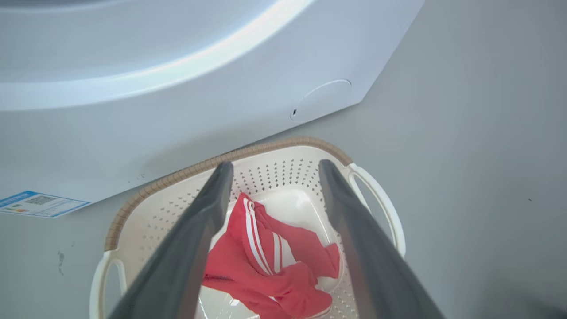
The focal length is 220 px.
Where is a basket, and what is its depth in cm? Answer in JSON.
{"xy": [276, 172], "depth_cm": 33.6}
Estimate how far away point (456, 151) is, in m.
0.449
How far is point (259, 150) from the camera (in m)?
0.279
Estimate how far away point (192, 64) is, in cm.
21.7
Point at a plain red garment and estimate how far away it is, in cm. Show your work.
Position in the image: (268, 260)
Edges: (220, 238), (331, 299)
Size in the image = √((331 - 220)² + (299 - 238)²) = 127 px
Physical size ≈ 16.1 cm
Distance = focal length · physical size / size in the image = 220 · 16.1 / 127 = 27.9 cm
